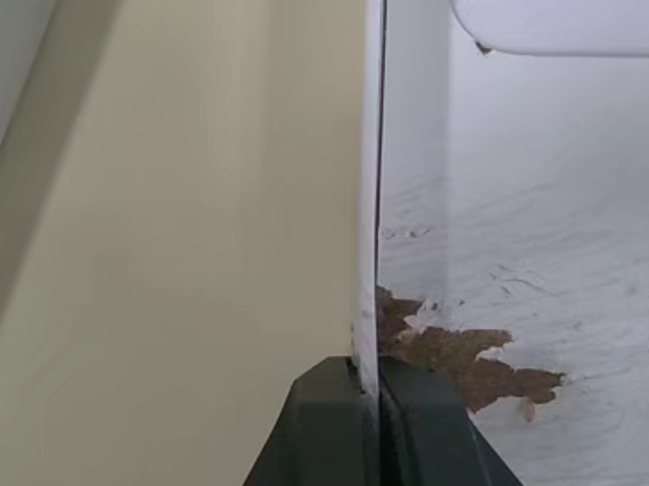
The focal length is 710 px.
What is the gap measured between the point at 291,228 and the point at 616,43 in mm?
61

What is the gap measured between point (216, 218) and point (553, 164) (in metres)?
0.057

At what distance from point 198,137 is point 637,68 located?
7.5 centimetres

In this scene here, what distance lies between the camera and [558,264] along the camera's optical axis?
0.112m

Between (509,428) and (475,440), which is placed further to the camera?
(509,428)

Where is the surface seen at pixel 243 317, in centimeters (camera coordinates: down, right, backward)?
(1.3, -1.4, -12.3)

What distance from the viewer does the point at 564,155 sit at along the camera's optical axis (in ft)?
0.375

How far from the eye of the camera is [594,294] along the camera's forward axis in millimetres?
112

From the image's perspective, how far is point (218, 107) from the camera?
13.1 cm

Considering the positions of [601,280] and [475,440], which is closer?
[475,440]

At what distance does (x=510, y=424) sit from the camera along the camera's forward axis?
0.105m

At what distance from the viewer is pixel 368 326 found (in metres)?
0.104

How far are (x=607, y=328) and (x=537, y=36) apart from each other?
0.160 ft

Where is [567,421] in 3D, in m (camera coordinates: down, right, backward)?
(0.028, 0.038, -0.108)

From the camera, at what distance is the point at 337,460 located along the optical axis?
0.068m

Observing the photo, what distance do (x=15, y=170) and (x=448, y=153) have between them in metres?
0.075

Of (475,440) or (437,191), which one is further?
(437,191)

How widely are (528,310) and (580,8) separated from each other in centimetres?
5.1

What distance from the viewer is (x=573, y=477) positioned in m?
0.106

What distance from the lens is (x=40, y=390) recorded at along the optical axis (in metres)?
0.120

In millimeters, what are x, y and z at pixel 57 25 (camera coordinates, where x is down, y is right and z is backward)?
(-39, -48, -129)
